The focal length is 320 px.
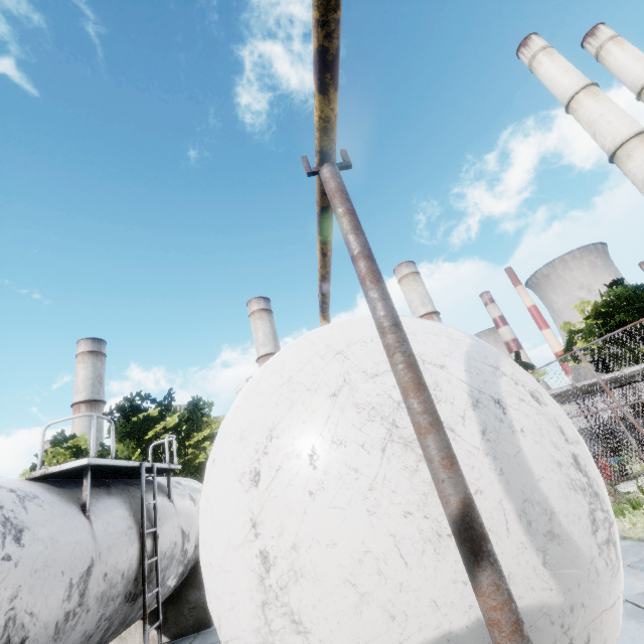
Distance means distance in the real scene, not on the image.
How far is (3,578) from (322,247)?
202 inches

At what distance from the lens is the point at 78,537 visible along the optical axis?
4.88 metres

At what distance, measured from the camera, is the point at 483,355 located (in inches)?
95.4

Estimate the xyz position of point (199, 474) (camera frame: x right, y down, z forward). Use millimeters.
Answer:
(-7202, 8981, 18969)

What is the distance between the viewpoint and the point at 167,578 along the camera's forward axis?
7391 millimetres

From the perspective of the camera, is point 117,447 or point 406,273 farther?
point 406,273

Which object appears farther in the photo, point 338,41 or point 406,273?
point 406,273

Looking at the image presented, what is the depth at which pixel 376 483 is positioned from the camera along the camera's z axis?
1742 mm

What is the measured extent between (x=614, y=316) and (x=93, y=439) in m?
30.8

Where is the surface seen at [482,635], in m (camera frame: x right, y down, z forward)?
(0.76, 1.48, 1.52)

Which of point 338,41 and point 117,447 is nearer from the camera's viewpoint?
point 338,41

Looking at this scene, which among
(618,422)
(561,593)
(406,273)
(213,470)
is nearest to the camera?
(561,593)

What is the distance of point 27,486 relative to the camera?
4910 millimetres

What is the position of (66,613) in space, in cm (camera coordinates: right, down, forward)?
(-348, 398, 440)

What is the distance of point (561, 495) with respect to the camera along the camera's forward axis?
5.98ft

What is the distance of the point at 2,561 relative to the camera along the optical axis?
3.69 m

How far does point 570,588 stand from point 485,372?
46.3 inches

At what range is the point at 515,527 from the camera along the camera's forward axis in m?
1.66

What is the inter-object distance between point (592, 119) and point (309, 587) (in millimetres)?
36025

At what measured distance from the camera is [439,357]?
227cm

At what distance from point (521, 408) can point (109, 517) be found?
691 centimetres

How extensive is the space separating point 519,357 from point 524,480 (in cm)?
2209

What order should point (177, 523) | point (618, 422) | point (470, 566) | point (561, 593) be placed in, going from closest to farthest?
point (470, 566) < point (561, 593) < point (177, 523) < point (618, 422)
